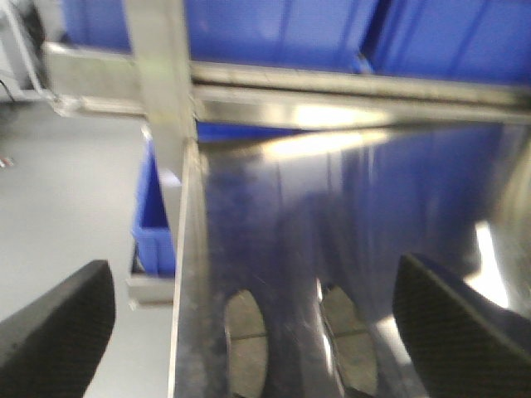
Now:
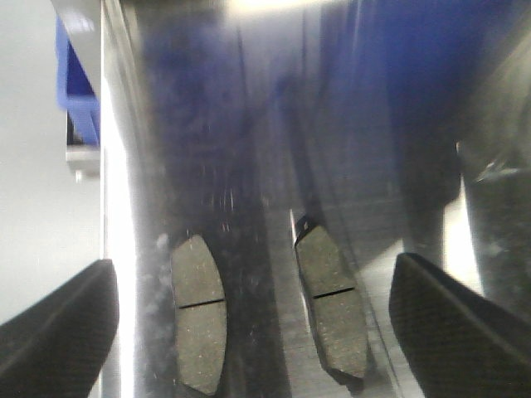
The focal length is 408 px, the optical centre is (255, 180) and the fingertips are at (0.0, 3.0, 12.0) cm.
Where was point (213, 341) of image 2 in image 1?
[257, 362]
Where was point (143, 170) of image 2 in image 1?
[208, 249]
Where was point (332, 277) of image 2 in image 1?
[348, 322]
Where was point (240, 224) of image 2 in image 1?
[278, 286]
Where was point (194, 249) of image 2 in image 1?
[244, 299]
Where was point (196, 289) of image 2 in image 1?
[244, 326]
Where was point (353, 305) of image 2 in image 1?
[366, 342]
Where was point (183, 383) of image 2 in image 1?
[234, 392]
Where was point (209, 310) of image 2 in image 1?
[254, 341]
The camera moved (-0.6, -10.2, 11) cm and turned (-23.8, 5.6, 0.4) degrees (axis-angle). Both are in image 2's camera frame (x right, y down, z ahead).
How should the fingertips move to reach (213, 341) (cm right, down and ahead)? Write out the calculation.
Same point in image 1: (257, 362)
Lens distortion: small
With the camera's turn undone = (257, 362) rotated by (23.8, -5.6, -0.4) degrees = (219, 182)
Disparity in y = 182 - 341 = -159 px
Pixels from centre = 182 - 180 = 2 px
Depth = (focal length * move down - pixels from centre * move ahead) / disparity = (408 * (-10.2) - 2 * 11) / (-159) = (-4161.6 - 22) / (-159) = -4183.6 / (-159) = 26.3 cm
Right of the camera = (x - centre x) * depth / focal length = (213 - 255) * 26.3 / 408 = -2.7 cm
Down from the camera = (y - centre y) * depth / focal length = (341 - 180) * 26.3 / 408 = 10.4 cm
Offset = (right, down, depth) - fingertips = (-2.7, 10.4, 26.3) - (0.0, 3.0, 12.0) = (-2.7, 7.4, 14.3) cm
Would closing now pinch that exact spot? no
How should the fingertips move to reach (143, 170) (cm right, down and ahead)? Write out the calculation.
Same point in image 1: (208, 249)
Lens distortion: small
With the camera's turn undone = (208, 249) rotated by (23.8, -5.6, -0.4) degrees = (165, 77)
Disparity in y = 77 - 170 = -93 px
Pixels from centre = 77 - 180 = -103 px
Depth = (focal length * move down - pixels from centre * move ahead) / disparity = (408 * (-10.2) - (-103) * 11) / (-93) = (-4161.6 - (-1133)) / (-93) = -3028.6 / (-93) = 32.6 cm
Right of the camera = (x - centre x) * depth / focal length = (143 - 255) * 32.6 / 408 = -8.9 cm
Down from the camera = (y - centre y) * depth / focal length = (170 - 180) * 32.6 / 408 = -0.8 cm
Offset = (right, down, depth) - fingertips = (-8.9, -0.8, 32.6) - (0.0, 3.0, 12.0) = (-8.9, -3.8, 20.6) cm
Would closing now pinch that exact spot? no
